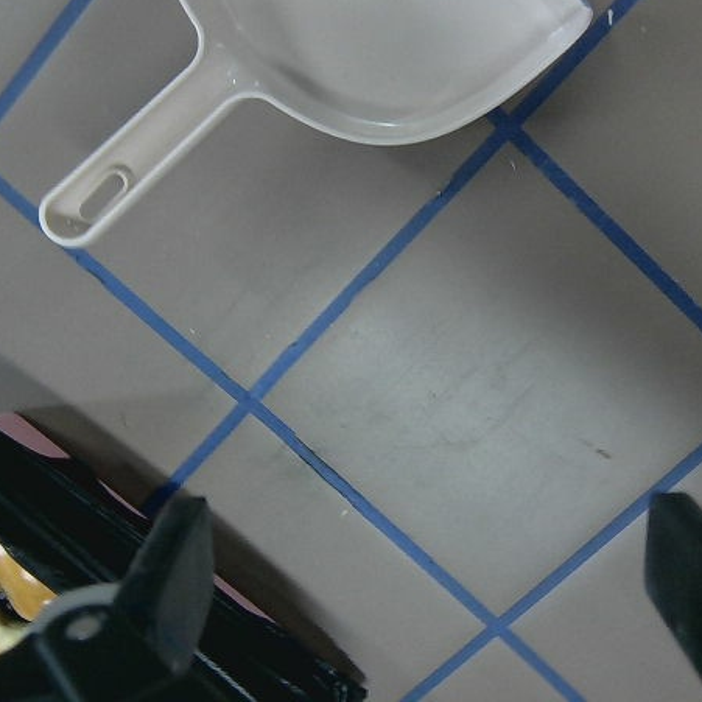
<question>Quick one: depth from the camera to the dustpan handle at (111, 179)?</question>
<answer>Close to 380 mm.</answer>
